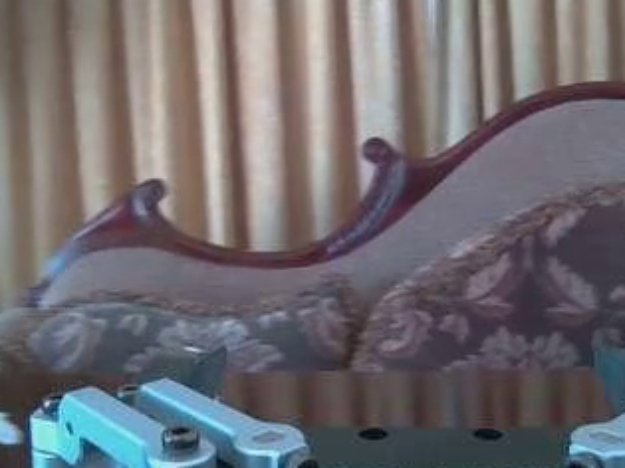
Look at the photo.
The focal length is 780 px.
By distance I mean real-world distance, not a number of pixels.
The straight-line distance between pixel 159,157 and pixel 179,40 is 37 centimetres.
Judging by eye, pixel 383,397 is 61 centimetres from the camera.
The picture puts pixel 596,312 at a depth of 147 centimetres.
